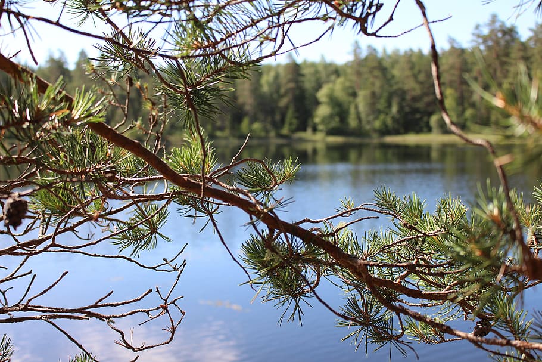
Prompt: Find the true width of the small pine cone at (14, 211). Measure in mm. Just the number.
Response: 32

